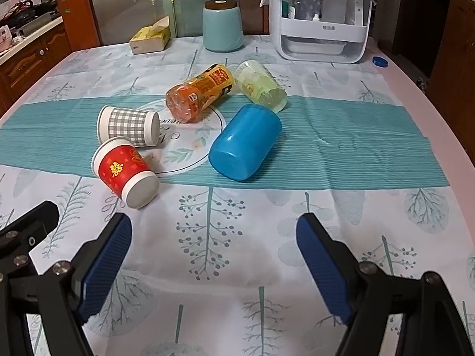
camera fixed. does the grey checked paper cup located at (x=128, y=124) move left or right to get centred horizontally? right
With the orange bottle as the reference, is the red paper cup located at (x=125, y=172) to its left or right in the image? left
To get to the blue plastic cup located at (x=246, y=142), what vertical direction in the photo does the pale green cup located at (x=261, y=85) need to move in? down
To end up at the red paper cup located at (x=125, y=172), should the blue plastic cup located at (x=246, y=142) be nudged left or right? left
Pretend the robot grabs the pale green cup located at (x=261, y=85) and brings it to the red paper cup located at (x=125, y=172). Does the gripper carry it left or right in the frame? left
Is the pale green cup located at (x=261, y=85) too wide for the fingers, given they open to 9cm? No.
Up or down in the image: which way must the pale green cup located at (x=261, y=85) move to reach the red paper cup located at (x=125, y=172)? down
